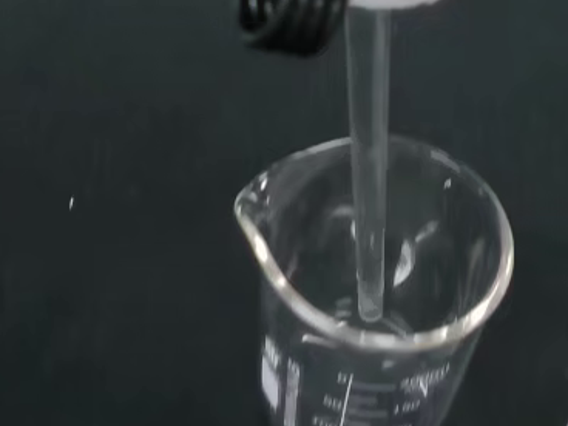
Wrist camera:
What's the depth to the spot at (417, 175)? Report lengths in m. about 0.269 meters
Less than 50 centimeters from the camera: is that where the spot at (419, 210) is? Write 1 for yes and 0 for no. 1
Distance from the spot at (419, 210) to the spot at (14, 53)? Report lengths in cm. about 23.1 centimeters
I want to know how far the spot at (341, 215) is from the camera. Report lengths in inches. about 11.1 inches
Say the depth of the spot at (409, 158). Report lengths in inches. about 10.5 inches
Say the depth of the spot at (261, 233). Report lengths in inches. about 10.1 inches
